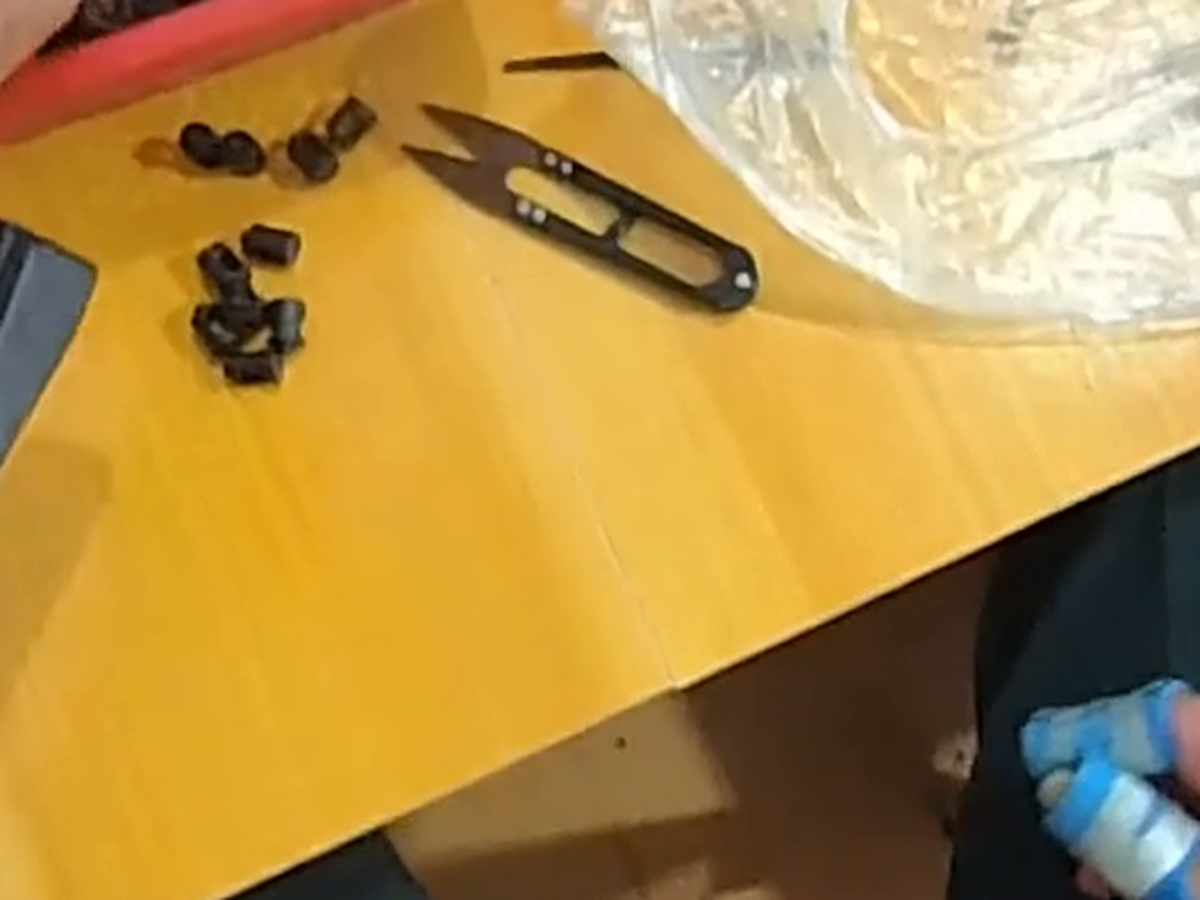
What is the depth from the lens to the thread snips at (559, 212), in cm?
38.4
